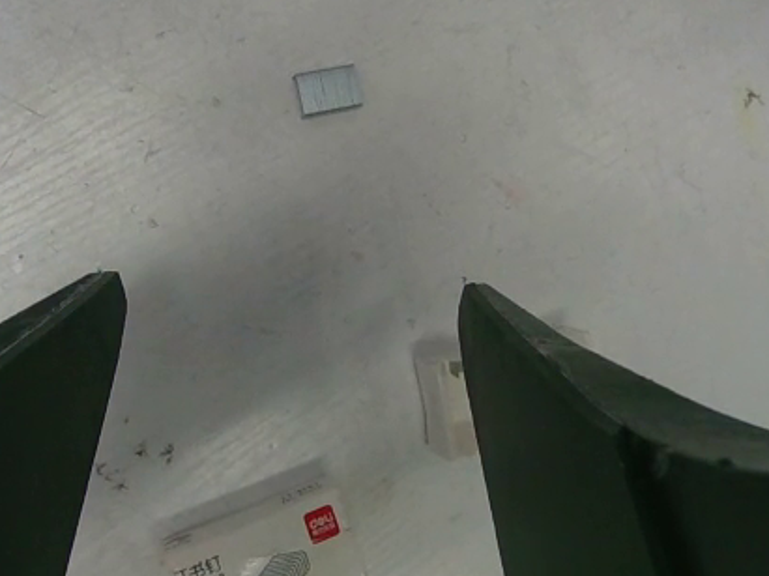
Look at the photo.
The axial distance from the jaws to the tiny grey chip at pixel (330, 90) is 8.6 cm.
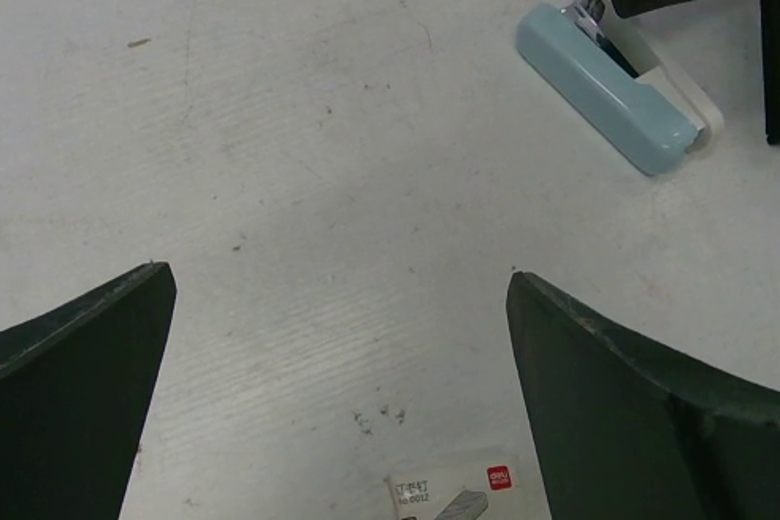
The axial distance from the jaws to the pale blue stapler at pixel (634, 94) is 14.8 cm.
